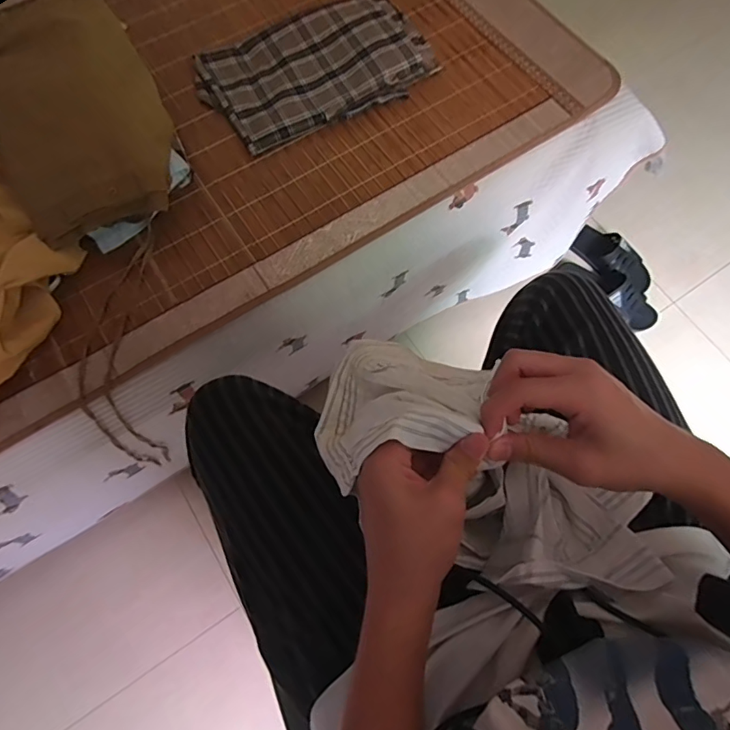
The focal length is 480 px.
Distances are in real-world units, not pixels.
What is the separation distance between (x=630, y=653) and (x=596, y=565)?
0.078 m

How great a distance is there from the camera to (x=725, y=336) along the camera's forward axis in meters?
1.133

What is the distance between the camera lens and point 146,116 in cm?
58.9

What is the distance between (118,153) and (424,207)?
0.408 m

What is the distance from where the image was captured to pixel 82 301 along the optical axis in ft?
2.050

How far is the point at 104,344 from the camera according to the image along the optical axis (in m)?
0.607

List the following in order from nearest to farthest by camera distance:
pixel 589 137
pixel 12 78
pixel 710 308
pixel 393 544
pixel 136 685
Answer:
pixel 393 544
pixel 12 78
pixel 589 137
pixel 136 685
pixel 710 308

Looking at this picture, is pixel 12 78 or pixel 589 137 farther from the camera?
pixel 589 137

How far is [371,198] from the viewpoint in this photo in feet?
2.245

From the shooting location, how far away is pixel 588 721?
1.022 feet

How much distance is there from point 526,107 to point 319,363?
0.559m

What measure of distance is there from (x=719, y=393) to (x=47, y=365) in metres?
1.359

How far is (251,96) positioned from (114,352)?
0.442 m

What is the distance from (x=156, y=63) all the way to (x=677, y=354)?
1.270 metres

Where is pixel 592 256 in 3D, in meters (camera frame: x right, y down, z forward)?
(0.553, -0.265, 1.153)

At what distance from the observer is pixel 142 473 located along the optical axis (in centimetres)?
80.7

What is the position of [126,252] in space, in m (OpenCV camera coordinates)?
(-0.332, -0.156, 0.652)

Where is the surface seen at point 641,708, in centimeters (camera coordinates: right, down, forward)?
(17.6, 21.8, 31.4)

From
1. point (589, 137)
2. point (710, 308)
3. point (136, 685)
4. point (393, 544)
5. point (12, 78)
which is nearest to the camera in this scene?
point (393, 544)

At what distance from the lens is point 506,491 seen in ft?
1.409

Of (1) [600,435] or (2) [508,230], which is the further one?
(2) [508,230]

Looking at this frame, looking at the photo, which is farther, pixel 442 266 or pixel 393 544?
pixel 442 266

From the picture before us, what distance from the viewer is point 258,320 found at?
2.171 feet
